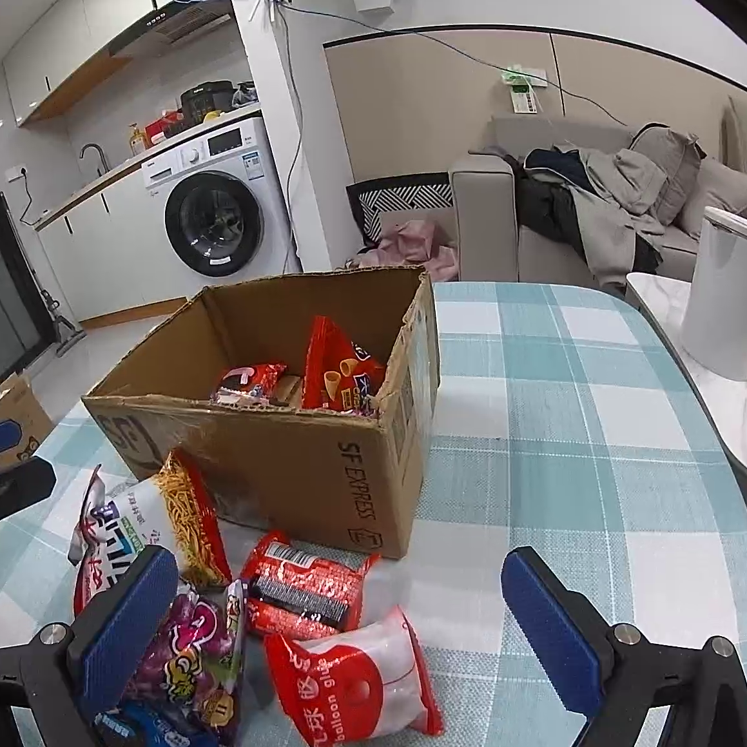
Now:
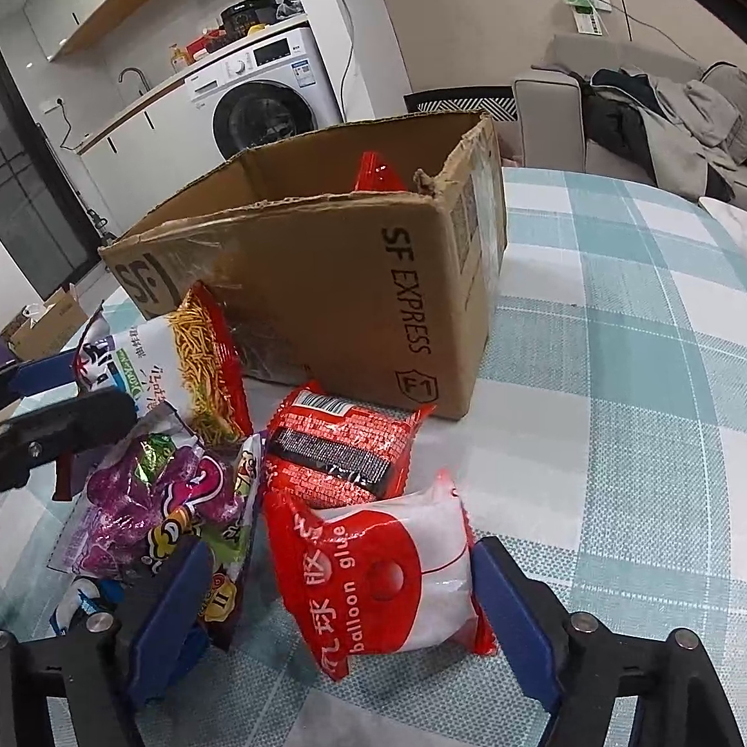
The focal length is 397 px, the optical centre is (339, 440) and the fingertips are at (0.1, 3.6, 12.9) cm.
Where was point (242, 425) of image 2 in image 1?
[223, 569]
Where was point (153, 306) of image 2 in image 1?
[133, 453]
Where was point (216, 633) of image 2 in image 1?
[220, 735]
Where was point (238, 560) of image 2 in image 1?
[231, 677]
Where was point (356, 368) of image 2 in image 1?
[315, 526]
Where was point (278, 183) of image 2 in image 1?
[235, 324]
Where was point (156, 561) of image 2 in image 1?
[172, 686]
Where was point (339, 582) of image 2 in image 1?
[324, 696]
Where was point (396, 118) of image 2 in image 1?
[343, 272]
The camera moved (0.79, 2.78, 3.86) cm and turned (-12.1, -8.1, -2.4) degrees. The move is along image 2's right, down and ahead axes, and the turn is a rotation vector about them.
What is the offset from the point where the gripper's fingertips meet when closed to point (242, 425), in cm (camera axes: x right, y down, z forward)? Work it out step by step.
In image 1: (223, 569)
Lens distortion: too large to triangulate
Depth by eye ≈ 16.2 cm
Right of the camera = (x − centre x) × depth ÷ focal length = (242 − 339) × 16.2 ÷ 397 = -4.0 cm
Down from the camera = (y − centre y) × depth ÷ focal length = (425 − 440) × 16.2 ÷ 397 = -0.6 cm
Offset = (right, down, depth) − fingertips = (-4.0, -0.6, 16.2) − (0.1, 3.6, 12.9) = (-4.1, -4.2, 3.3) cm
Is that point where the fingertips would close? no
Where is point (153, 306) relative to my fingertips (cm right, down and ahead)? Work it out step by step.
In image 1: (133, 453)
Lens distortion: too large to triangulate
Depth by eye ≈ 18.6 cm
Right of the camera ≈ -9.9 cm
Down from the camera ≈ -7.2 cm
Offset = (right, down, depth) − fingertips = (-9.9, -7.2, 18.6) − (0.1, 3.6, 12.9) = (-10.0, -10.8, 5.7) cm
Is that point where the fingertips would close? no
